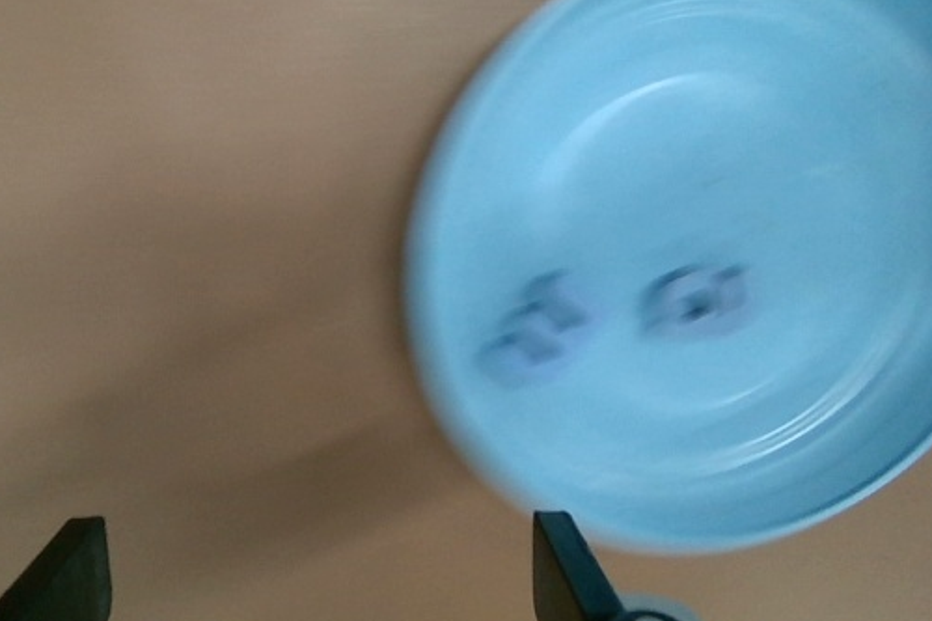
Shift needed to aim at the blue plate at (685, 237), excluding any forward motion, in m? Go 0.119 m right and 0.059 m up.
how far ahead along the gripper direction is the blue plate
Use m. It's 0.086 m.
